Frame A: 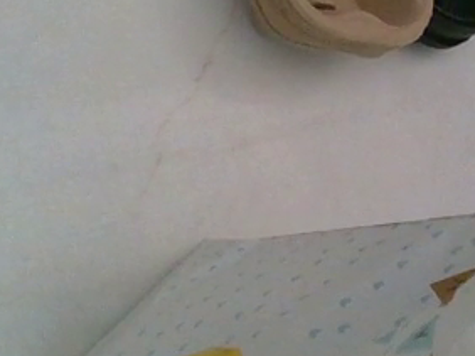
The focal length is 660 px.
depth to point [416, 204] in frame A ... 43.5cm
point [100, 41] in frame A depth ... 36.2cm
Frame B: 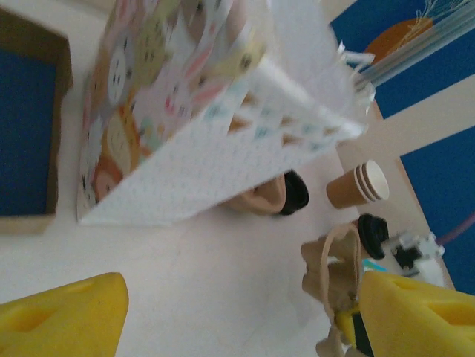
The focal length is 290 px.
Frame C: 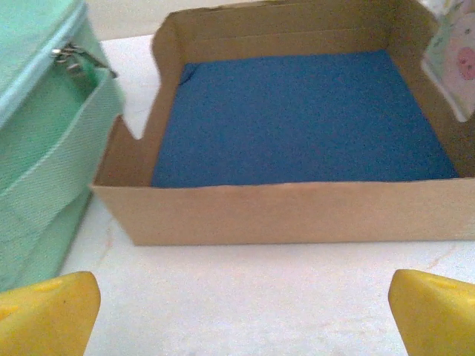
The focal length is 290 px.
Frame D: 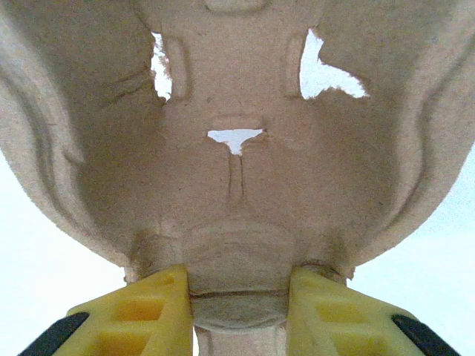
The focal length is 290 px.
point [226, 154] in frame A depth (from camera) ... 38.3cm
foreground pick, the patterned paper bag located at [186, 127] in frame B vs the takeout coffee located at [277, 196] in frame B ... The patterned paper bag
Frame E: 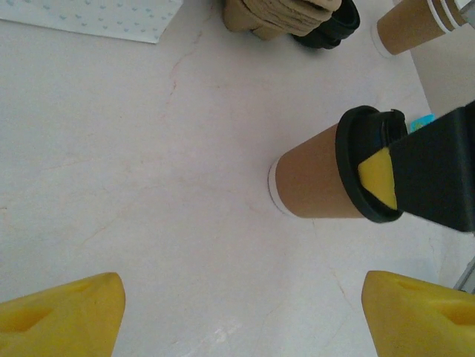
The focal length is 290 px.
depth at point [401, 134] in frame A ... 43.8cm
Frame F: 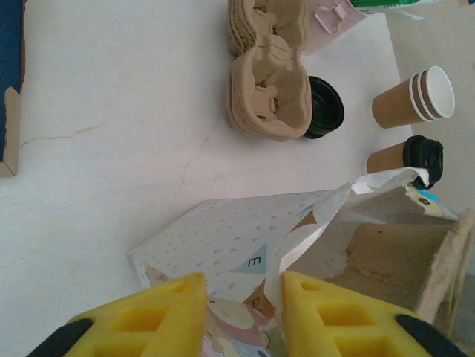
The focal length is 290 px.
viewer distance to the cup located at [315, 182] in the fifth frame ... 21.8cm
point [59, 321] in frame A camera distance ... 33.4cm
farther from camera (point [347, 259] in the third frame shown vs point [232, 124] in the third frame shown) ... Point [232, 124] in the third frame shown
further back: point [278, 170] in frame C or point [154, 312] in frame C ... Point [278, 170] in frame C
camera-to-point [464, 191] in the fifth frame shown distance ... 13.3cm
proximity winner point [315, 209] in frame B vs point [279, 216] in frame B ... Point [279, 216] in frame B
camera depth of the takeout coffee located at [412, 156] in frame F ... 44.5cm
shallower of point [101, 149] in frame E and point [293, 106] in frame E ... Point [101, 149] in frame E
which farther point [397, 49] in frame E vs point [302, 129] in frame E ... Point [397, 49] in frame E
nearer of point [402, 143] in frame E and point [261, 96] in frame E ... Point [402, 143] in frame E
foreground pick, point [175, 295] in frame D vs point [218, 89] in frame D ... Point [175, 295] in frame D
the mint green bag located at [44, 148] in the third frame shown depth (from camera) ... 15.6cm
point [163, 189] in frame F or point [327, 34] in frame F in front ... Point [163, 189] in frame F
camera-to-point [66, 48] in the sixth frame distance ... 30.1cm
